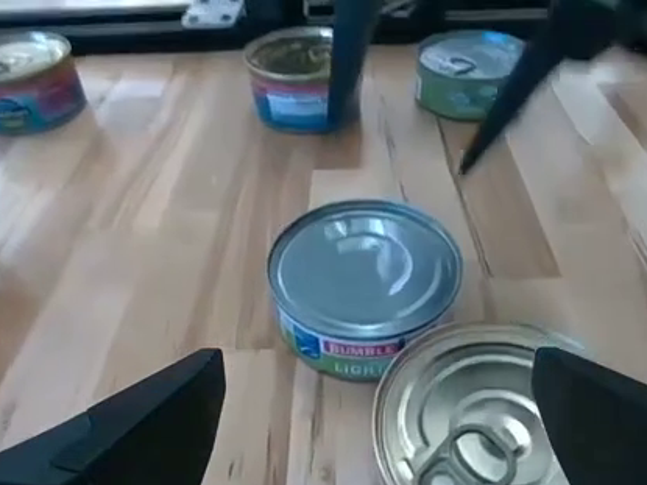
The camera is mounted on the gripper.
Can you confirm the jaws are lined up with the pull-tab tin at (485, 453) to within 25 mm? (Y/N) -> N.
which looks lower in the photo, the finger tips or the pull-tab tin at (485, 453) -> The pull-tab tin at (485, 453).
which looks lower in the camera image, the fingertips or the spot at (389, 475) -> The spot at (389, 475).
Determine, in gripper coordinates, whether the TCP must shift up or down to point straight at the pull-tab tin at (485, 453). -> Down.
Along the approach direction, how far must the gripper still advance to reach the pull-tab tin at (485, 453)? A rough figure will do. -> ~29 mm.
